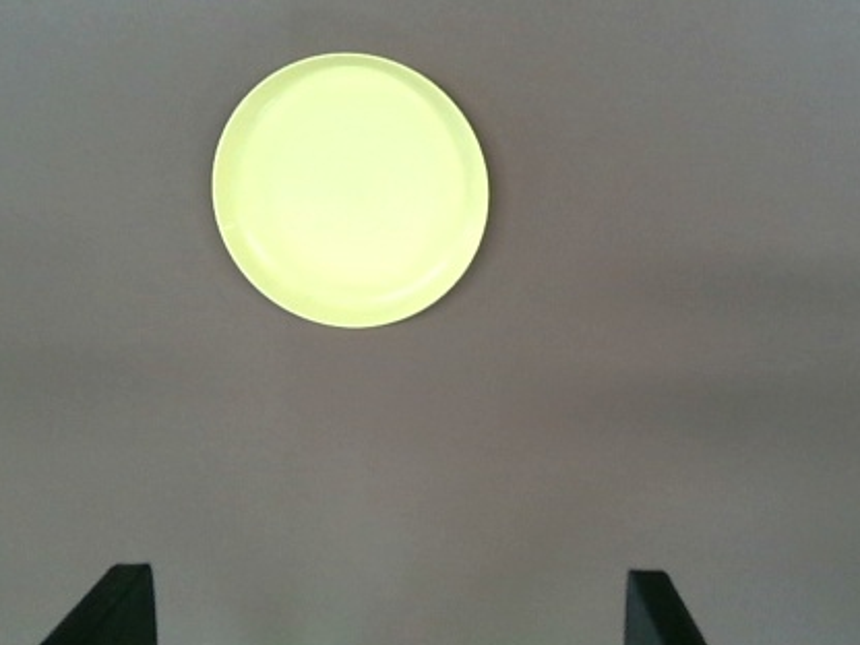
<question>which way in the cam pic up or down so the jaws face the yellow plate near (x=350, y=191)
Answer in JSON.</question>
<answer>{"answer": "up"}</answer>
<question>The yellow plate near (x=350, y=191) — depth (centimeters)? Answer in JSON.</question>
<answer>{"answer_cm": 54.9}</answer>
<question>What's the sideways correction so the jaws line up with the yellow plate near (x=350, y=191) (centimeters)? Answer in JSON. Positive means right.</question>
<answer>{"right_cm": -5.5}</answer>
